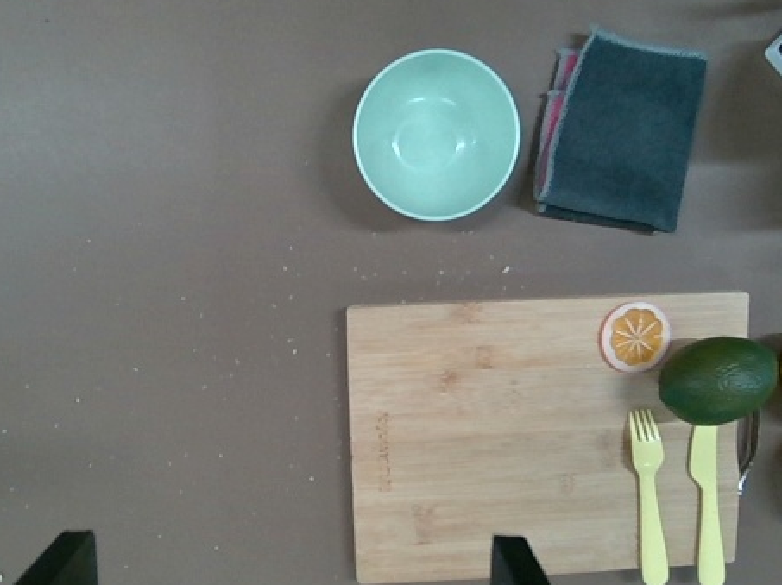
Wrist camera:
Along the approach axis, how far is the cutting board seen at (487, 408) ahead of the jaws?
14.8 in
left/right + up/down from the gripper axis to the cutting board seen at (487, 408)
5.2 in to the right, 2.6 in down
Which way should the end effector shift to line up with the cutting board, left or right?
right
